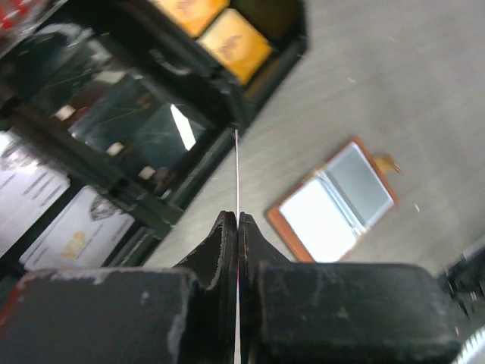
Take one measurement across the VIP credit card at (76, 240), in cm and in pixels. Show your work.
True size ≈ 5.9 cm
Opposite edges: (53, 220), (102, 263)
Size in the image = √((102 - 53)² + (263 - 220)²) = 65 px
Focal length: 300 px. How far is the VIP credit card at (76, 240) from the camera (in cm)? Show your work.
Distance from the camera = focal length · true size / size in the image = 300 · 5.9 / 65 = 27.2 cm
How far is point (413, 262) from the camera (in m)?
0.394
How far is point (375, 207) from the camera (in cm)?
36.9
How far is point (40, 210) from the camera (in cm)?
25.2
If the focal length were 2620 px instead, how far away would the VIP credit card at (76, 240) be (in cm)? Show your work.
Distance from the camera = focal length · true size / size in the image = 2620 · 5.9 / 65 = 237.8 cm
